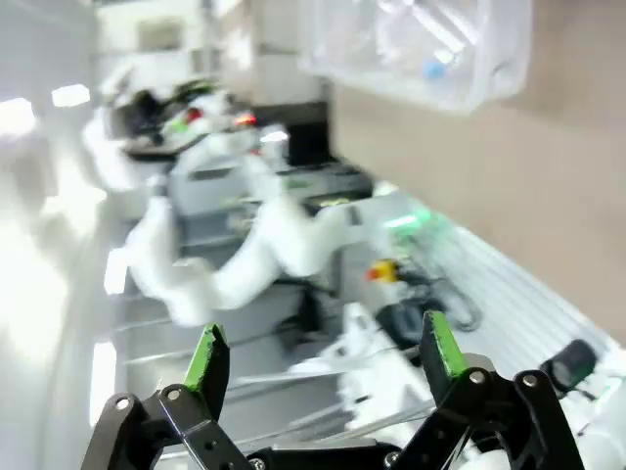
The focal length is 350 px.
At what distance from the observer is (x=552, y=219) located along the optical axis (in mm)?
414

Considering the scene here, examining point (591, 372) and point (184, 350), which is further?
point (184, 350)

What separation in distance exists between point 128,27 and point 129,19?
11.8 centimetres

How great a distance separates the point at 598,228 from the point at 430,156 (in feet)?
1.176

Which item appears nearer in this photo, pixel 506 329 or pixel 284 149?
pixel 506 329

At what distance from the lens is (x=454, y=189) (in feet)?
1.974

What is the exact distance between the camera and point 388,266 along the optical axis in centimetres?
109.9

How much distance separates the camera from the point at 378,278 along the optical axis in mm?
1138

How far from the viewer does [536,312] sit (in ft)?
2.027

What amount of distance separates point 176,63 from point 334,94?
11.823ft

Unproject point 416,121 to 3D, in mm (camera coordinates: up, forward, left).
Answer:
(236, 653, -202)

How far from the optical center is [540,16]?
0.330 metres

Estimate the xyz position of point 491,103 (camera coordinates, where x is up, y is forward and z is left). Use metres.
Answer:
(0.210, 0.466, -0.270)

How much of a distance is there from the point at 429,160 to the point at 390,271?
0.519m

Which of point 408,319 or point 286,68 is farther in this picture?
point 286,68

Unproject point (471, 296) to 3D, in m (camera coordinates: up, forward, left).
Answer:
(-0.133, 0.810, -0.389)

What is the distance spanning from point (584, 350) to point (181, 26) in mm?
4603

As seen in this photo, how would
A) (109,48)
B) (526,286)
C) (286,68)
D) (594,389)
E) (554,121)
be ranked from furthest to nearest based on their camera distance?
(109,48) → (286,68) → (526,286) → (594,389) → (554,121)

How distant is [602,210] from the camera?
33.3 centimetres

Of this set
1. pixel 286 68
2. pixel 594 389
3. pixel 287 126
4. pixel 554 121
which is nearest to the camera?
pixel 554 121

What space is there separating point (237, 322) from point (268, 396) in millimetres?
1057

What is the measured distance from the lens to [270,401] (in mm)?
4191

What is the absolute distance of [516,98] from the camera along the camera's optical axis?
418 millimetres
